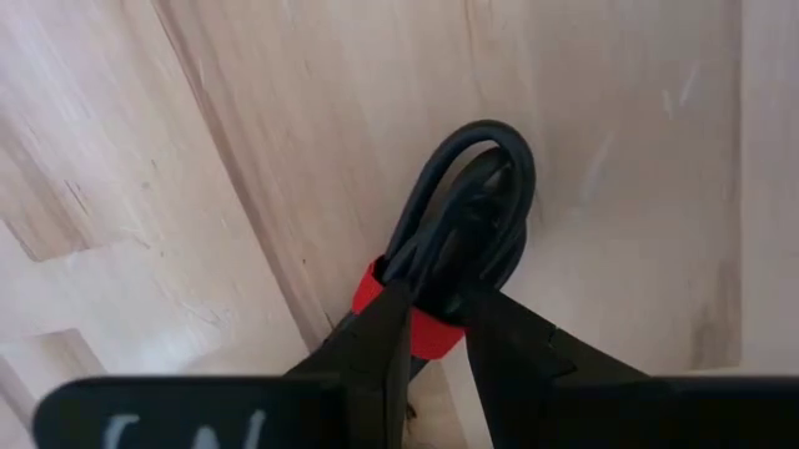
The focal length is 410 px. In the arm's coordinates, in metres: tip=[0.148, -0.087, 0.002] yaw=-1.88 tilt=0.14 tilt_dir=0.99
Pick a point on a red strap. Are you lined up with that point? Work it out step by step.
Red strap: pixel (437, 336)
Spot straight below the gripper: (442, 284)
Gap right in the image: about -0.001 m
Gap up in the image: about -0.015 m
Image right, in the arm's axes = (cos(yaw), sin(yaw)) = (cos(-1.88), sin(-1.88)) = (-0.304, -0.953)
Image up, in the arm's axes = (-sin(yaw), cos(yaw)) = (0.953, -0.304)
Move = gap right * image right + gap up * image up = -0.001 * (-0.304, -0.953) + (-0.015) * (0.953, -0.304) = (-0.014, 0.006) m
New position = tip + move = (0.148, -0.087) + (-0.014, 0.006) = (0.134, -0.081) m
Length of the move = sqrt((-0.014)^2 + 0.006^2) = 0.015 m
Lined up (within 0.02 m)? 0.015 < 0.02, so yes
